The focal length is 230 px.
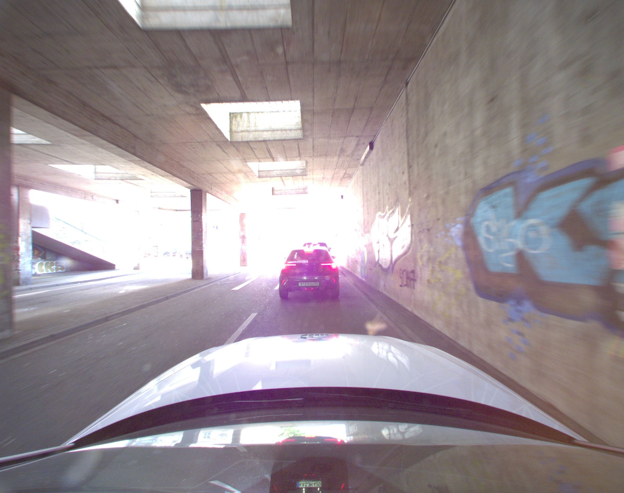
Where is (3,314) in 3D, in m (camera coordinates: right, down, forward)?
(-5.04, 1.10, 3.77)

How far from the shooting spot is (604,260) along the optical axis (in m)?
1.64

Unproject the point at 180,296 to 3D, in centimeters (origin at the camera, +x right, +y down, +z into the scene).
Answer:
(-433, 162, 742)

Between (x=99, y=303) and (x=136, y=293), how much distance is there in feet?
4.46

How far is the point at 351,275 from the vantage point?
36.9ft

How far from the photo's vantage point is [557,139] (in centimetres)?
197

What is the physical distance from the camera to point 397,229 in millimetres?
5725

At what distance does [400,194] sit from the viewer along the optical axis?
5.41 meters

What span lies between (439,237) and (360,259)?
655cm

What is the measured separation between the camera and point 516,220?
236cm

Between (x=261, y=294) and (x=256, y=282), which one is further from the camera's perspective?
(x=256, y=282)

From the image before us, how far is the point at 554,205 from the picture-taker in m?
2.00

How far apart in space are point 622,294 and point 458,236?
1.85 metres

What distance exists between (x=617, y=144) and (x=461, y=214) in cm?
171

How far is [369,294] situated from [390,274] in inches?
42.3

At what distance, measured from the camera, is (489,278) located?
276 centimetres

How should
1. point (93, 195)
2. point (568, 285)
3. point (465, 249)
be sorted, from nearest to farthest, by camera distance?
point (568, 285) < point (465, 249) < point (93, 195)

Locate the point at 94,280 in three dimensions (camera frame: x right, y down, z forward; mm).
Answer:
(-12290, 1928, 12913)

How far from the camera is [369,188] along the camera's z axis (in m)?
8.41

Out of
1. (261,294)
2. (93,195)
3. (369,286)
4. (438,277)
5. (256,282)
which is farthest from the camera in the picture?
(93,195)

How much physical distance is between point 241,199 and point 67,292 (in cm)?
934

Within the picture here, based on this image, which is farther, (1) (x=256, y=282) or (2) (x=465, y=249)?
(1) (x=256, y=282)

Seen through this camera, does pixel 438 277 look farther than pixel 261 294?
No
